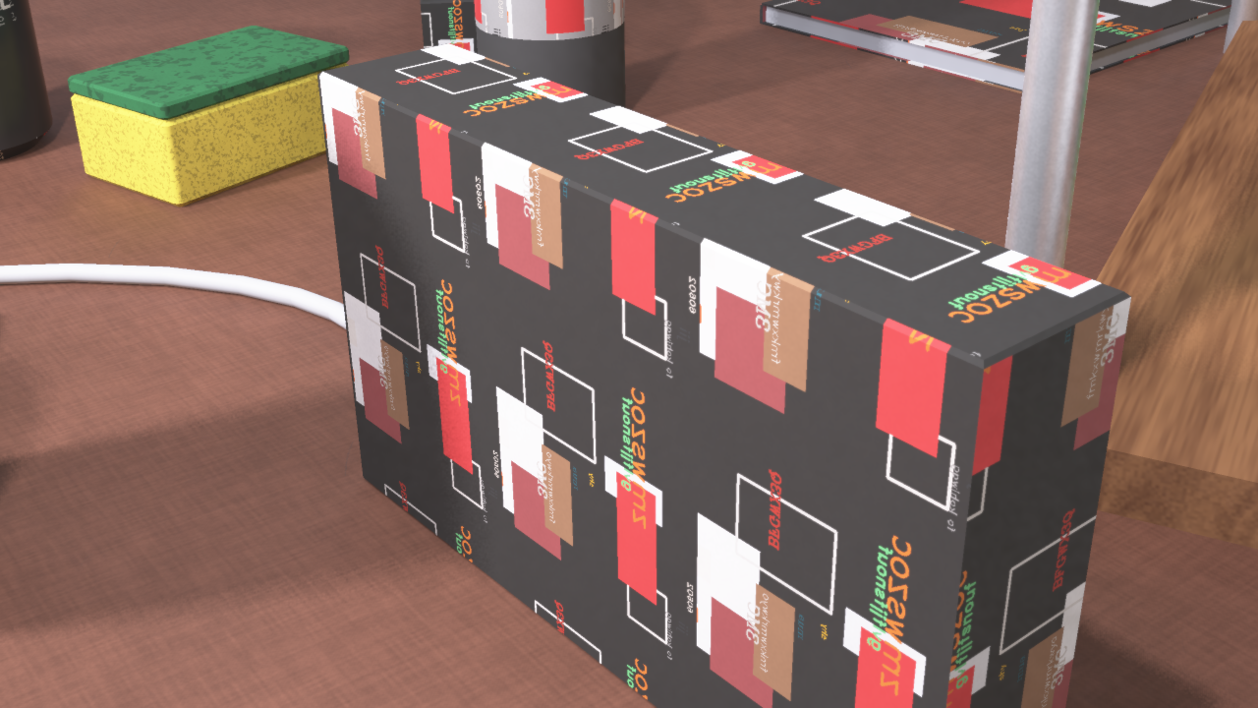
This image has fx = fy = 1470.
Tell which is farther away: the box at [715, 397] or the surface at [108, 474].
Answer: the surface at [108, 474]
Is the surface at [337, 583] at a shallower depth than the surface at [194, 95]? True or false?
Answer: true
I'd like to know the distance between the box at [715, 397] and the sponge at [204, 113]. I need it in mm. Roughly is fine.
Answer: around 338 millimetres
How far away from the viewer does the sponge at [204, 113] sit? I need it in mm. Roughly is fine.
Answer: around 524 millimetres
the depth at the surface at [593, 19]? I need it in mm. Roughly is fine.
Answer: around 572 millimetres
